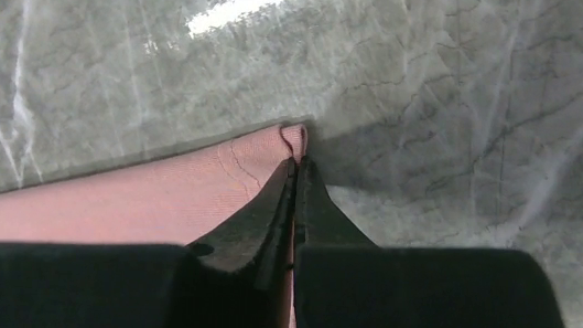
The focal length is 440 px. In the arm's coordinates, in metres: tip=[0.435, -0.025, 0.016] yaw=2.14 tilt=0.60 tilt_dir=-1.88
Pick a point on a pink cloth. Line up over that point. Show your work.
Pink cloth: pixel (171, 200)
Going straight down, the gripper lands at: (303, 167)
Gap right in the image ≈ -0.061 m
Gap up in the image ≈ -0.030 m
Image right, in the arm's axes = (cos(yaw), sin(yaw)) = (cos(2.14), sin(2.14)) = (-0.539, 0.842)
Image up, in the arm's axes = (-sin(yaw), cos(yaw)) = (-0.842, -0.539)
Move = gap right × image right + gap up × image up = -0.061 × (-0.539, 0.842) + (-0.030) × (-0.842, -0.539) = (0.058, -0.035) m
Target = tip + move = (0.435, -0.025) + (0.058, -0.035) = (0.493, -0.060) m
Length of the move = √(0.058² + (-0.035)²) = 0.068 m
Lined up before moving (within 0.02 m)? 0.068 ≥ 0.02, so no
